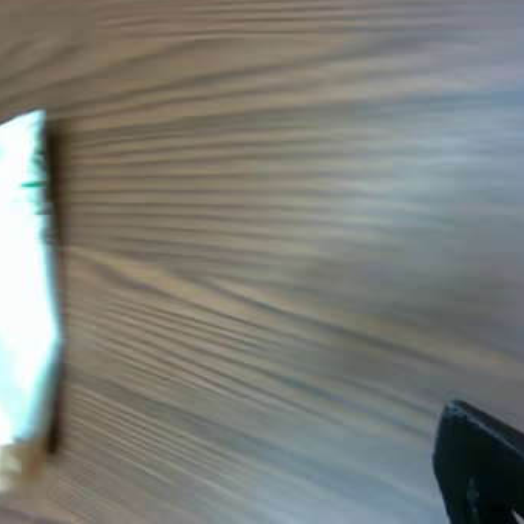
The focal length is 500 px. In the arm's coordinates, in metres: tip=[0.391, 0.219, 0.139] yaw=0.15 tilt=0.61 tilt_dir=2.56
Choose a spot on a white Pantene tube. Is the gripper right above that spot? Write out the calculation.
White Pantene tube: pixel (3, 337)
Going straight down, the gripper lands at: (342, 312)
Error right in the image ≈ -0.179 m
Error up in the image ≈ -0.026 m
Image right, in the arm's axes = (cos(yaw), sin(yaw)) = (cos(0.15), sin(0.15)) = (0.989, 0.149)
Image up, in the arm's axes = (-sin(yaw), cos(yaw)) = (-0.149, 0.989)
Move = error right × image right + error up × image up = -0.179 × (0.989, 0.149) + (-0.026) × (-0.149, 0.989) = (-0.173, -0.052) m
New position = tip + move = (0.391, 0.219) + (-0.173, -0.052) = (0.218, 0.167) m
Distance to move = √((-0.173)² + (-0.052)²) = 0.181 m
Lined up (within 0.02 m)? 0.181 ≥ 0.02, so no
